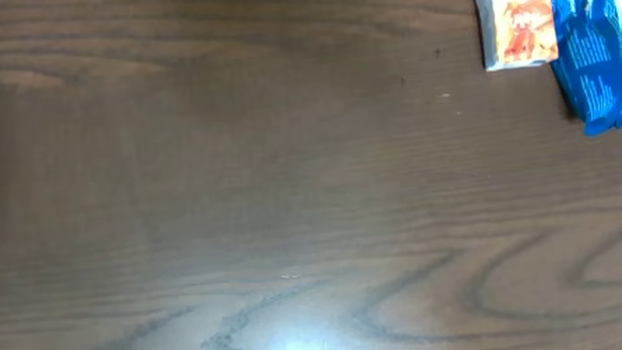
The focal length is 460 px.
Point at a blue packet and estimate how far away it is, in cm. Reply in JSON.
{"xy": [589, 66], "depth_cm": 36.7}
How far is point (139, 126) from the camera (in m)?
0.339
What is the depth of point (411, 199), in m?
0.375
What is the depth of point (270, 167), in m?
0.356
